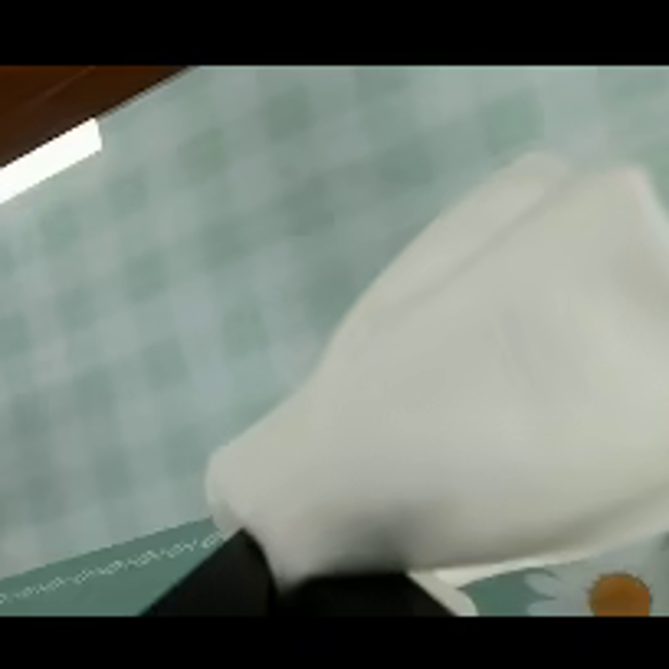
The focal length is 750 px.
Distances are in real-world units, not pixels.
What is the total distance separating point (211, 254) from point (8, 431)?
0.886 ft

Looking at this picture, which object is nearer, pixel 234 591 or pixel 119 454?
pixel 234 591

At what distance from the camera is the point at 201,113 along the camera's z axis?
65.9 cm

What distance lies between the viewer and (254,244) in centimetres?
62.9

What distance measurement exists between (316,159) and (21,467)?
0.396m

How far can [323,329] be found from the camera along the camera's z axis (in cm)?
60.0

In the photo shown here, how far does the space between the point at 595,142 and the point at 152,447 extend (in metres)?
0.423

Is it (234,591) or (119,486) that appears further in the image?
(119,486)

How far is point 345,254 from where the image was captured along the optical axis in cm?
60.0

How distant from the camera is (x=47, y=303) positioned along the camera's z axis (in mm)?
697

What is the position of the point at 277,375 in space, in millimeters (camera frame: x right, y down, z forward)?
(-47, 33, 610)

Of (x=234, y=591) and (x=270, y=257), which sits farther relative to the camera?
(x=270, y=257)

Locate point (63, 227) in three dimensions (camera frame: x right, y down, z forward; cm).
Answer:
(-25.4, -10.0, 69.8)

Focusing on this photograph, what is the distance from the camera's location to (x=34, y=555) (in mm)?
679

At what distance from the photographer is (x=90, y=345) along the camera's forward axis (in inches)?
26.65

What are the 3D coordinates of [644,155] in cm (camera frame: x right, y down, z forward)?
(20.8, -12.0, 53.3)

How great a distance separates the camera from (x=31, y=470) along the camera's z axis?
689 millimetres

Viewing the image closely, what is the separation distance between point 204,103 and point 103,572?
424 millimetres

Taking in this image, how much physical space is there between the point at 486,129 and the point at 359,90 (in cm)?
10.9

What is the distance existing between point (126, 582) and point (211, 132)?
400 millimetres

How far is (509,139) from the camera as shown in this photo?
0.565 m
